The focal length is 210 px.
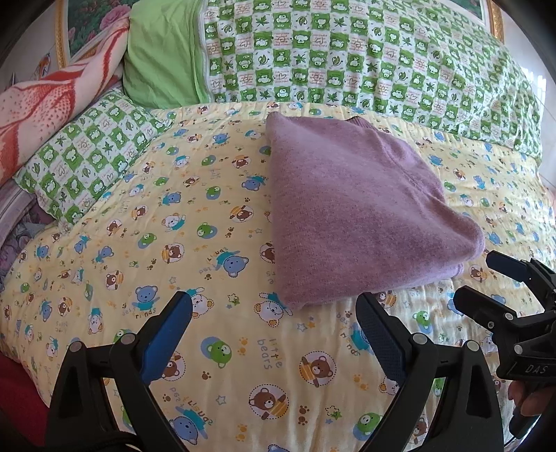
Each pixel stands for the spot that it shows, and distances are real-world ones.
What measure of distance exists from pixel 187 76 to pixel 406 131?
0.535 meters

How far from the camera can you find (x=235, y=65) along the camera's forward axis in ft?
1.194

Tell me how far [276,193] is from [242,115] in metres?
0.295

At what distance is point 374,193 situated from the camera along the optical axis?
203mm

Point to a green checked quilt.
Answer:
(365, 58)

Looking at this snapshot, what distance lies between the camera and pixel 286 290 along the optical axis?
166 mm

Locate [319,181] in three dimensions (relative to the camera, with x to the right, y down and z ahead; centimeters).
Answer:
(4.6, -5.3, 21.0)

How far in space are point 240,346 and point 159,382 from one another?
0.280 feet

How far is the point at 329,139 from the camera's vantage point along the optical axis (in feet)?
0.935

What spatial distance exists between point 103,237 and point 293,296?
0.983 feet

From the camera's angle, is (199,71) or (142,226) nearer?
(142,226)

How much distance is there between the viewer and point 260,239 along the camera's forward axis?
0.808 feet

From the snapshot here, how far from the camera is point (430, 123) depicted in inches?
15.07

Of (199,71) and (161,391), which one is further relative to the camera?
(199,71)

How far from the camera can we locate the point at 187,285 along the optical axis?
0.681 ft

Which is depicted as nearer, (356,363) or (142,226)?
(356,363)

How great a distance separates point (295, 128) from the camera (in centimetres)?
28.7

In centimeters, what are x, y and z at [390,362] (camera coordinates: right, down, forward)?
(4.6, 5.0, 6.4)
